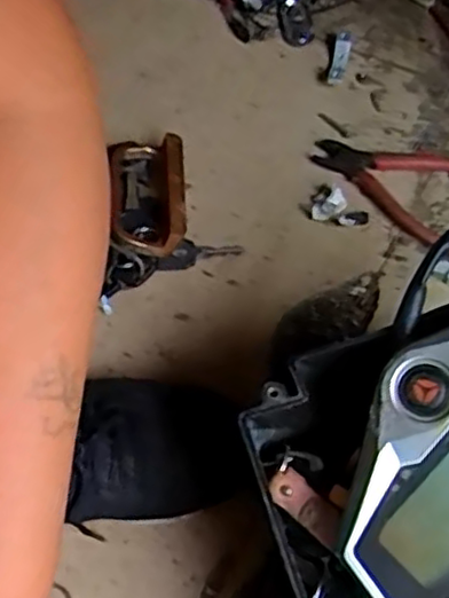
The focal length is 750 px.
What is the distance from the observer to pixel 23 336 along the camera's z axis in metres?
0.254

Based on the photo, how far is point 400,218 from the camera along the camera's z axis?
1.893 ft

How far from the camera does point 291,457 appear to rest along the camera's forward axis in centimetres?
42.0

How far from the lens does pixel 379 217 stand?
583mm

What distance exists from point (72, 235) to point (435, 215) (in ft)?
1.294

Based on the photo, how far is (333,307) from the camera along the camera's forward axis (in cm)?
55.8

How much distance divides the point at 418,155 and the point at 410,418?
0.309m

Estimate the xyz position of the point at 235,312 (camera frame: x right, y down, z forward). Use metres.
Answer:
(0.008, 0.010, 0.561)

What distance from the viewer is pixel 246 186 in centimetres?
61.2

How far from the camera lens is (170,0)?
0.697 metres

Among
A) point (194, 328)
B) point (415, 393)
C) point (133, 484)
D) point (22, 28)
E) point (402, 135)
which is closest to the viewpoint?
point (22, 28)

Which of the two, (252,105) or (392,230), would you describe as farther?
(252,105)

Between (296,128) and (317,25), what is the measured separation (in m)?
0.120

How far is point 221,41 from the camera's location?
677 millimetres

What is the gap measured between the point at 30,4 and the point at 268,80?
431 mm

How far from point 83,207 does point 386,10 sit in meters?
0.517

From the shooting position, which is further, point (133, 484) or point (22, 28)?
point (133, 484)

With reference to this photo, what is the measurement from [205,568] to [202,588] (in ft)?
0.040

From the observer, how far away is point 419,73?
650mm

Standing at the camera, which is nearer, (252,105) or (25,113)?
(25,113)

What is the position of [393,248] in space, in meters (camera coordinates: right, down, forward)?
(0.130, -0.039, 0.575)

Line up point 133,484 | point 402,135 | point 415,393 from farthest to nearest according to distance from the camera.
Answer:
point 402,135 > point 133,484 > point 415,393

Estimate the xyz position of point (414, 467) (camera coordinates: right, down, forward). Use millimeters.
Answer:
(95, 85, 370)
